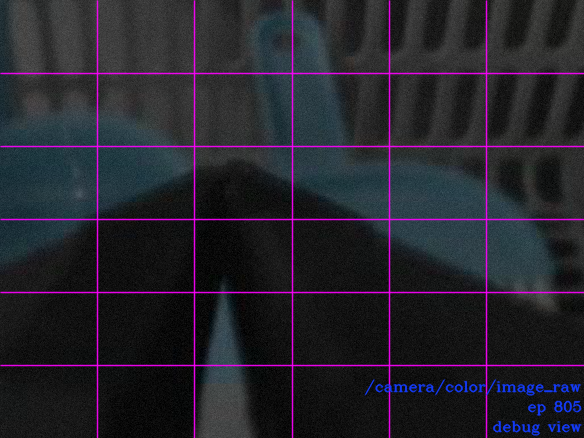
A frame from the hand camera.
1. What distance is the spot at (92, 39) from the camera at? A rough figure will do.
Approx. 471 mm
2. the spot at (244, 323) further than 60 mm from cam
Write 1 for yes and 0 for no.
1
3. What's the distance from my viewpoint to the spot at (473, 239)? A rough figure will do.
Approx. 404 mm
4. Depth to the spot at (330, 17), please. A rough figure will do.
Approx. 479 mm
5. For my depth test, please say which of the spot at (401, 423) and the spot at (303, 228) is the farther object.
The spot at (303, 228)
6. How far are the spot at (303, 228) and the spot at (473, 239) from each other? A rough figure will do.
Approx. 282 mm
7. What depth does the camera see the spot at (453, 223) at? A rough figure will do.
Approx. 408 mm
